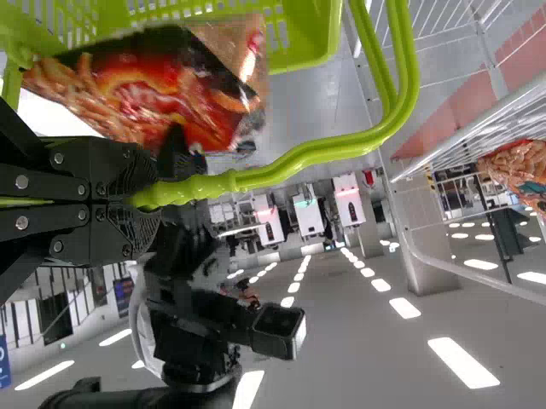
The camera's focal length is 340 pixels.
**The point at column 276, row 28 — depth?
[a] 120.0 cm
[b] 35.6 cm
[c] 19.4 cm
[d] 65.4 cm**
b

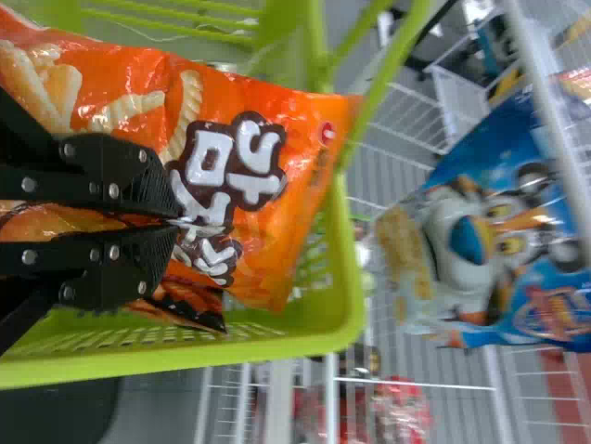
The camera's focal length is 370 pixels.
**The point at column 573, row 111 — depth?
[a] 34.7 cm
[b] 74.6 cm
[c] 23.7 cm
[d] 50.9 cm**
a

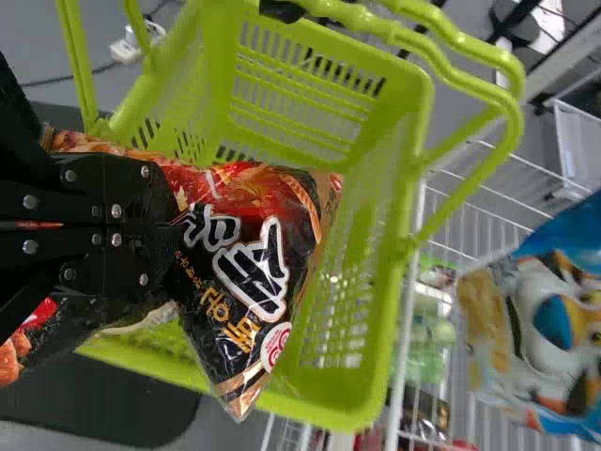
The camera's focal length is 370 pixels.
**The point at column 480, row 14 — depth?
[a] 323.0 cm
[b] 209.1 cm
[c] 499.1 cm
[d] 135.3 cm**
b

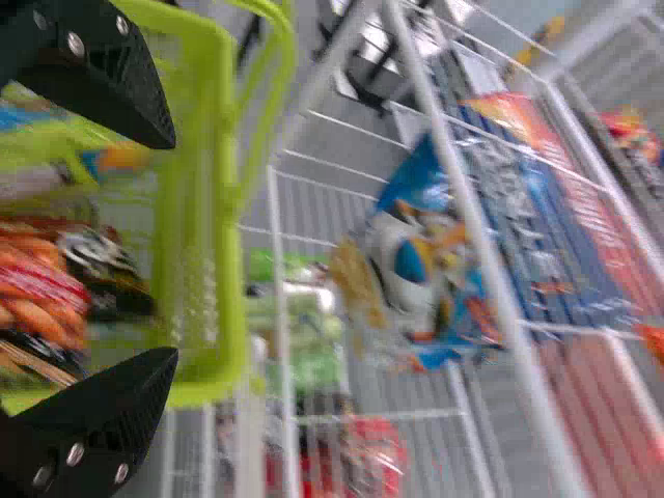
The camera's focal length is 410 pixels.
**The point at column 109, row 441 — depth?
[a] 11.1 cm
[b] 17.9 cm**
a

